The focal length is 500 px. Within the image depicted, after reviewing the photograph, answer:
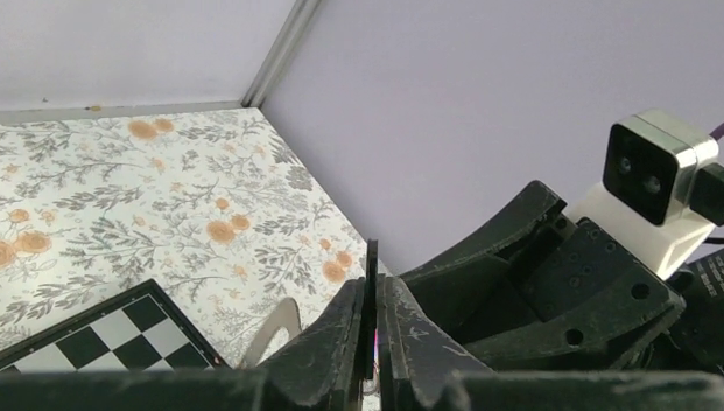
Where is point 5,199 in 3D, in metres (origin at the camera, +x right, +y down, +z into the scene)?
(-0.398, -0.007, 0.572)

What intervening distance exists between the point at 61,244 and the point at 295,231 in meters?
0.323

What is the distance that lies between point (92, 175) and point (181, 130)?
18.0 centimetres

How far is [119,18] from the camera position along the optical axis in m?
0.670

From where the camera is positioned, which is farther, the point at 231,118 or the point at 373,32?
the point at 231,118

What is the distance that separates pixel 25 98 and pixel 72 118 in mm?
58

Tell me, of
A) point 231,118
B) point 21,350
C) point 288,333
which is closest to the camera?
point 21,350

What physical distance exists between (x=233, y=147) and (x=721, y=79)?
2.274 ft

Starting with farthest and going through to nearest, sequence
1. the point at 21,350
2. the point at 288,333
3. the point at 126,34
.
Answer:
the point at 126,34 > the point at 288,333 > the point at 21,350

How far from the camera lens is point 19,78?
646 mm

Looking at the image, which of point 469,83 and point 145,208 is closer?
point 145,208

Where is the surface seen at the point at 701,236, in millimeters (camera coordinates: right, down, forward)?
(153, 14, 217)

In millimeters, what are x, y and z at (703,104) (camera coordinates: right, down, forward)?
(403, -119, 573)

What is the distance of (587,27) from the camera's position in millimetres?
631

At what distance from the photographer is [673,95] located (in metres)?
0.589

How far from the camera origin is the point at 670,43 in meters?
0.581

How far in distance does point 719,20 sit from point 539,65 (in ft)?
0.677

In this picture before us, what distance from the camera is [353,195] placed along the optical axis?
2.953 feet

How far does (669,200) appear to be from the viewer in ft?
0.694

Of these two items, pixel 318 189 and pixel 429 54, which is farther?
pixel 318 189

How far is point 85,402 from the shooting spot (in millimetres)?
33

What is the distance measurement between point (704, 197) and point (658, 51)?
47.4cm

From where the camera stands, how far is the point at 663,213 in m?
0.216
